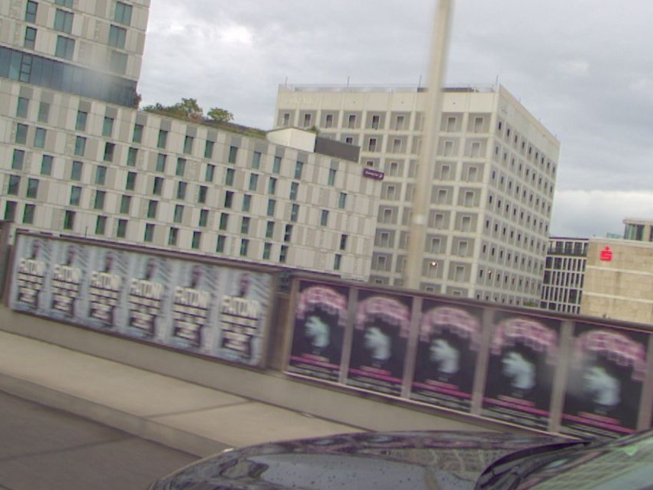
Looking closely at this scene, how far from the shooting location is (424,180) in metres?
6.83

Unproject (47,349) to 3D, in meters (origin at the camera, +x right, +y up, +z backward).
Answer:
(-3.03, -1.10, -8.17)

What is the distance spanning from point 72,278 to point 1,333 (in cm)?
131

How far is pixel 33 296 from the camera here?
28.6ft

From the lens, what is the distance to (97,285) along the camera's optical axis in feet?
27.0

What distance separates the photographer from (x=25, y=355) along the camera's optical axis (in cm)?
769

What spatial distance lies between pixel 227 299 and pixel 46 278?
2.60 meters

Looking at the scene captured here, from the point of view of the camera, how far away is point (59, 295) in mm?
8472

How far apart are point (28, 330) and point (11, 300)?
0.44 m

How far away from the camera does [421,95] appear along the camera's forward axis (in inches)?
271

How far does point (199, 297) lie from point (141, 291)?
2.52ft

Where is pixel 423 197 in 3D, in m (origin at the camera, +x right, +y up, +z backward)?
(0.88, 0.41, -6.82)

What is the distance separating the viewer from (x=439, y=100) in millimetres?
6867

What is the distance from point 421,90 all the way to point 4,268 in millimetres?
5477

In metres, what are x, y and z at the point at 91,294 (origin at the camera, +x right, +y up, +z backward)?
(-2.58, -0.53, -8.22)

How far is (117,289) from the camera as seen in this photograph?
807cm

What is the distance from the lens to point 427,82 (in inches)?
271
